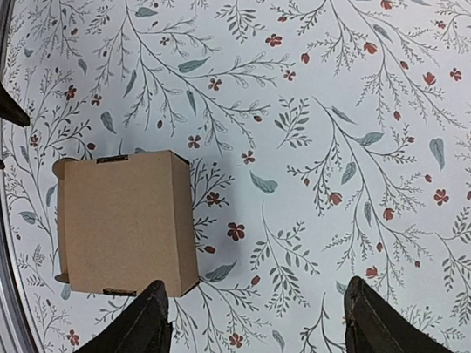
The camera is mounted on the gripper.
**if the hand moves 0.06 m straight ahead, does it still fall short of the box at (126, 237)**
Yes

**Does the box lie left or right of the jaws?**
Left

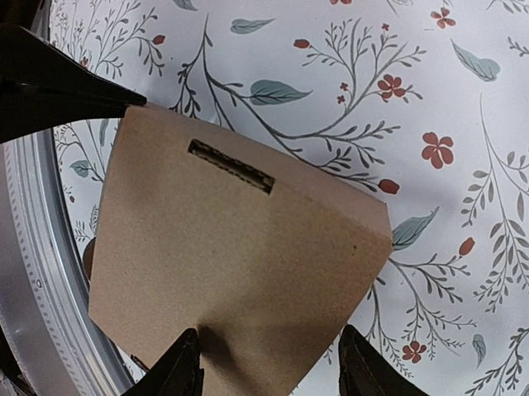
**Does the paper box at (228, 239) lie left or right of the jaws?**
Left

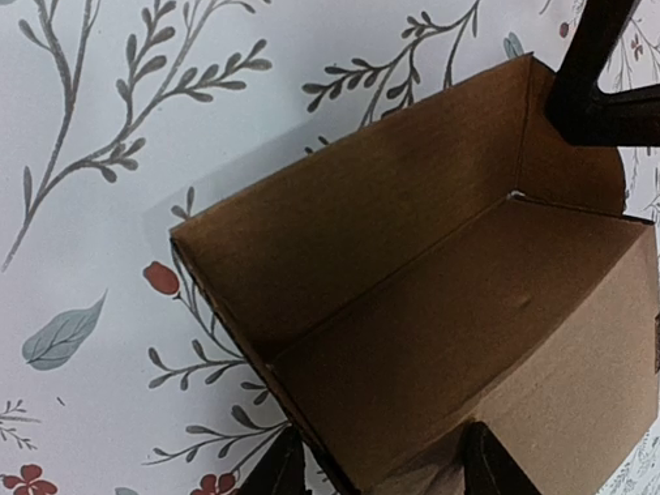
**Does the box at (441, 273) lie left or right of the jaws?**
Right

